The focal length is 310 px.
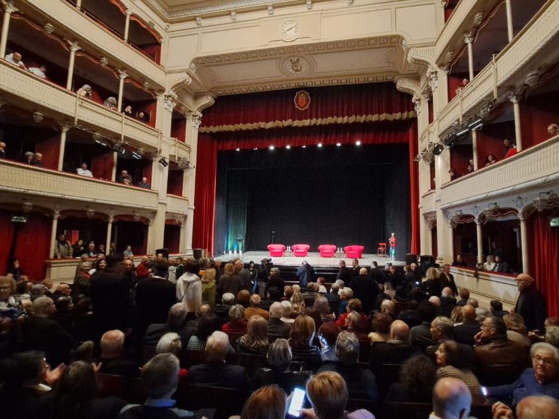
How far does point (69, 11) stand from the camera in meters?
8.60

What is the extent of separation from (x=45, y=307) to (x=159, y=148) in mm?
9174

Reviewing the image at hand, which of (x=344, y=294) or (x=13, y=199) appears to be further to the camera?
(x=13, y=199)

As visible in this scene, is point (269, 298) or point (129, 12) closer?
point (269, 298)

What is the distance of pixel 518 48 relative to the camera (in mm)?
5730

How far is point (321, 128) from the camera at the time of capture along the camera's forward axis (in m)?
12.3

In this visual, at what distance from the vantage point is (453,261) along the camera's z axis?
8.21 m

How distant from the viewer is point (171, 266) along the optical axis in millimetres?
7701

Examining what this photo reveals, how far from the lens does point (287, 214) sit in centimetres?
1735

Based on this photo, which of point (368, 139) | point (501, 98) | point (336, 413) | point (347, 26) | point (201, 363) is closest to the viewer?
point (336, 413)

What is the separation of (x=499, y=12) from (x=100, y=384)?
10.1 metres

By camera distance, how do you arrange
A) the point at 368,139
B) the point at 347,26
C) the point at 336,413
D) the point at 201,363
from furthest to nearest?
the point at 368,139
the point at 347,26
the point at 201,363
the point at 336,413

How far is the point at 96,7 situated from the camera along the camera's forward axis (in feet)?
35.0

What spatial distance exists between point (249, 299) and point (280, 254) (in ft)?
33.3

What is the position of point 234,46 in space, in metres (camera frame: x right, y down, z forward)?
(-1.60, -5.84, 10.97)

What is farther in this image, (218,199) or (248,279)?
(218,199)

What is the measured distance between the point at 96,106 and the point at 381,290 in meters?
9.47

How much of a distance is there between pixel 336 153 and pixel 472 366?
464 inches

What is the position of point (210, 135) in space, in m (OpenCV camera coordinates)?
(-3.04, -3.31, 13.69)

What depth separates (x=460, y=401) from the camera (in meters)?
1.38

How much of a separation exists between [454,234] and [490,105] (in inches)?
140

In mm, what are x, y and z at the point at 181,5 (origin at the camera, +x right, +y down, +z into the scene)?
(-3576, -7518, 11348)

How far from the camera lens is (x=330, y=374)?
1481 mm
